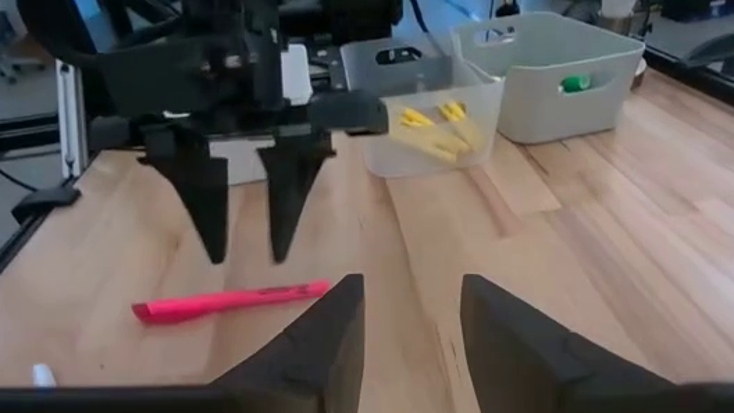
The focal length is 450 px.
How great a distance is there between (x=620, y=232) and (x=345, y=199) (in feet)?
0.73

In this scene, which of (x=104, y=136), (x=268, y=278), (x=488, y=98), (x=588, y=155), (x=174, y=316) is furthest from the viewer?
(x=588, y=155)

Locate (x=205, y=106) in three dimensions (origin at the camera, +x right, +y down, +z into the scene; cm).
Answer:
(-7.9, -4.9, 22.2)

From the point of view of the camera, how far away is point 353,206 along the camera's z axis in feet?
1.30

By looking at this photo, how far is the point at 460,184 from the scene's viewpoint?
408 mm

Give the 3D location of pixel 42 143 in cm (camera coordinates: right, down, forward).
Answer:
(-42.4, -8.2, 59.5)

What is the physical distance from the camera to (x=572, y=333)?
0.07m

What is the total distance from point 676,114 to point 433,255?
0.34m

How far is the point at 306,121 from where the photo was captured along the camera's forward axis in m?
0.24

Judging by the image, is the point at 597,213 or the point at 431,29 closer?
the point at 597,213

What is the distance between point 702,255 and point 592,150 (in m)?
0.16

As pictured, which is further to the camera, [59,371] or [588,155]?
[588,155]

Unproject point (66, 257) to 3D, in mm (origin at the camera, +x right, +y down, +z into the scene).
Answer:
(-254, 44, 382)

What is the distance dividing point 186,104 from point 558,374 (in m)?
0.20

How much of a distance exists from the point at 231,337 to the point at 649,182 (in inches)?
13.96

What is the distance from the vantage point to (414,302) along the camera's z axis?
297 mm

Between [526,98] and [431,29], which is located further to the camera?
[431,29]

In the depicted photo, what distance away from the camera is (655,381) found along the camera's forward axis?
0.06m

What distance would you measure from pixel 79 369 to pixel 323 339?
0.28 m

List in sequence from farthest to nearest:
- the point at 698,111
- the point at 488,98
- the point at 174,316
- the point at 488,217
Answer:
the point at 698,111 > the point at 488,98 > the point at 488,217 > the point at 174,316

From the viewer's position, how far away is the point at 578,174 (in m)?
0.40

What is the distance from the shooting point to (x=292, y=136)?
0.809 feet

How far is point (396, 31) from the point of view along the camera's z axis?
24.84 inches
